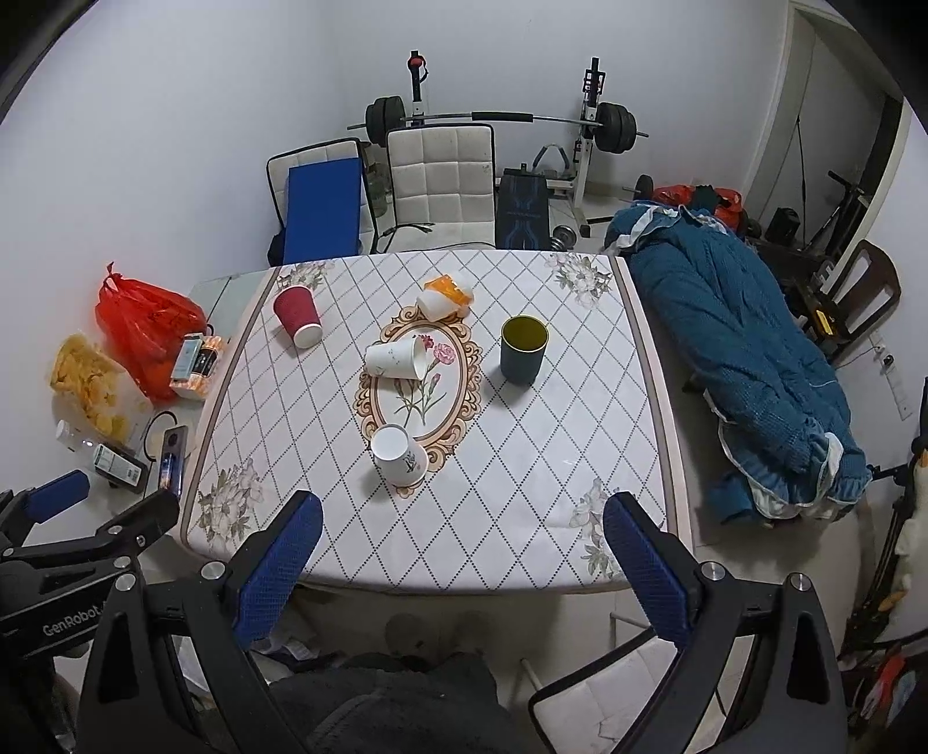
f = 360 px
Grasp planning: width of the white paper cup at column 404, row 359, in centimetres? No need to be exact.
Approximately 6cm.
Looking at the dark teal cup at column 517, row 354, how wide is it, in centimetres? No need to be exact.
About 7cm across.
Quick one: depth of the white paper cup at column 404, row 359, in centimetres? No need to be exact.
Roughly 57cm.
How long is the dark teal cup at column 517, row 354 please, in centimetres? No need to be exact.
Approximately 11cm.
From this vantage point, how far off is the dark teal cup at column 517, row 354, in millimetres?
It's 528mm away.
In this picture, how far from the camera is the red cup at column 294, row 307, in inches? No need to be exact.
I'd say 25in.
